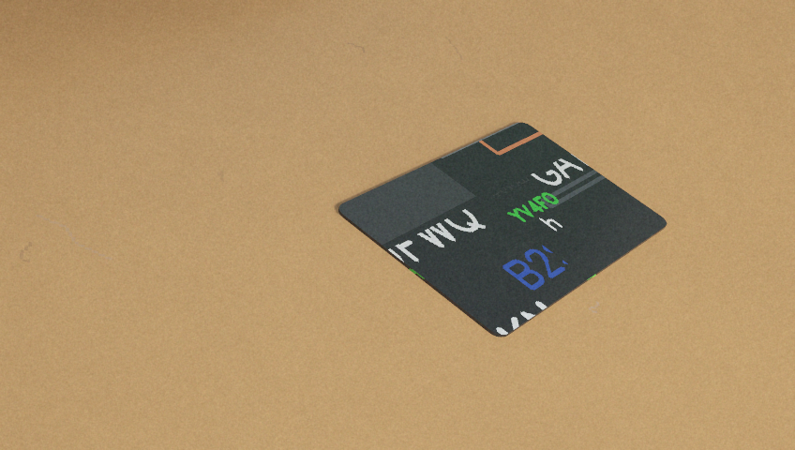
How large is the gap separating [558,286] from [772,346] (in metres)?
0.059

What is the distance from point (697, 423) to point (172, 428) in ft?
0.399

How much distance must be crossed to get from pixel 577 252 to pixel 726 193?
0.074 meters

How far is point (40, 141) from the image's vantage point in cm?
29.5

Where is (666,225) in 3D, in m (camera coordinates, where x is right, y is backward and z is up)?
(0.075, -0.348, 0.000)

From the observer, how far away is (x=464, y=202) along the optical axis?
32.7 centimetres

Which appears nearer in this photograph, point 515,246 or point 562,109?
point 515,246

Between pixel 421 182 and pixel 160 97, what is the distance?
0.234 feet

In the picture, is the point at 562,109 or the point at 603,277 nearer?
the point at 603,277

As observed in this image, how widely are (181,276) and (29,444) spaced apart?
5.9 centimetres

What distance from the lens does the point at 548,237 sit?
1.069 feet

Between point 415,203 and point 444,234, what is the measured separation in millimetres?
13

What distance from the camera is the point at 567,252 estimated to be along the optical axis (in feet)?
1.060

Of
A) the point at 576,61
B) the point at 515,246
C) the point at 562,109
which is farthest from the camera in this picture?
the point at 576,61

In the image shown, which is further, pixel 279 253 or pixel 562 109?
pixel 562 109

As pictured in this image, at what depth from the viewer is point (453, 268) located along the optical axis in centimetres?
30.3

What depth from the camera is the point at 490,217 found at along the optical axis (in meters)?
0.325

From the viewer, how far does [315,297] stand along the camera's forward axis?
281 mm

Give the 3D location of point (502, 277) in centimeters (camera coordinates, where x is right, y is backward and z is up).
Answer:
(2.6, -30.6, -1.3)

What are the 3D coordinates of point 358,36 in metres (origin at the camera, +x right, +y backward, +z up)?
(-0.012, -0.382, 0.058)

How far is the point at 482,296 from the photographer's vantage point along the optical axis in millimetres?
298

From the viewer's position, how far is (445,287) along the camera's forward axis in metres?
0.296

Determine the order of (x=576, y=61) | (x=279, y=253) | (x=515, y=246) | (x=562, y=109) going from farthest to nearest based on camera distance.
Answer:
(x=576, y=61) → (x=562, y=109) → (x=515, y=246) → (x=279, y=253)
